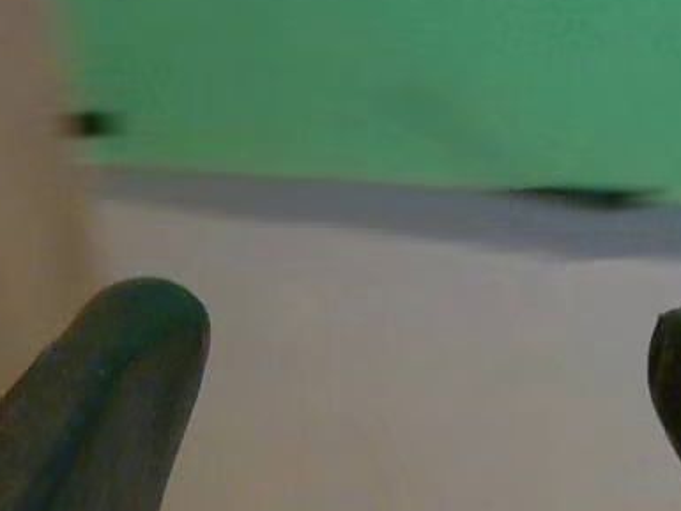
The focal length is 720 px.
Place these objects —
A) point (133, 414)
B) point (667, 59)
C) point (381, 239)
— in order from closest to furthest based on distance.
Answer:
point (133, 414) < point (667, 59) < point (381, 239)

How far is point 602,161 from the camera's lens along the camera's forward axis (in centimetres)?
43.5

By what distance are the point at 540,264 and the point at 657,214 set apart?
0.08 meters

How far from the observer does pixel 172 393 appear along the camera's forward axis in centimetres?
8.9

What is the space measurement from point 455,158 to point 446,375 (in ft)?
0.58

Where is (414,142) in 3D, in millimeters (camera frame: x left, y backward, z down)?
(-48, -453, -72)

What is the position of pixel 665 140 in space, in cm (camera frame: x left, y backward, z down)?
(-19.7, -42.2, -6.9)

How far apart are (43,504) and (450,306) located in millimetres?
464

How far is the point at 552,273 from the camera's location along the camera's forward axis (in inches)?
18.96

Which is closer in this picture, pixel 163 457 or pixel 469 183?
pixel 163 457

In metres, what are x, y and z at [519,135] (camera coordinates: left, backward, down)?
(-0.111, -0.438, -0.074)

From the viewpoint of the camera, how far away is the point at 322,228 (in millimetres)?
502

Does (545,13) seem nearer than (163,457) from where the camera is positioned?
No

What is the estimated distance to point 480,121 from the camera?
1.442ft

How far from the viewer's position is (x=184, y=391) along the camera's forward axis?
0.10m

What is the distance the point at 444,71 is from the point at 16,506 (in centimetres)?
40.6

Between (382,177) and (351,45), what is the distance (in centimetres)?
8.6

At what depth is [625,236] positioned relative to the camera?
458mm

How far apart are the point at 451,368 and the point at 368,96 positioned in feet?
0.70

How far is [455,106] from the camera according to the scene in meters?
0.44

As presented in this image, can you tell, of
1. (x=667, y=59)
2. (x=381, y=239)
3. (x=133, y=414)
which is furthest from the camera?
(x=381, y=239)

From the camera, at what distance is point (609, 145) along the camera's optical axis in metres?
0.43
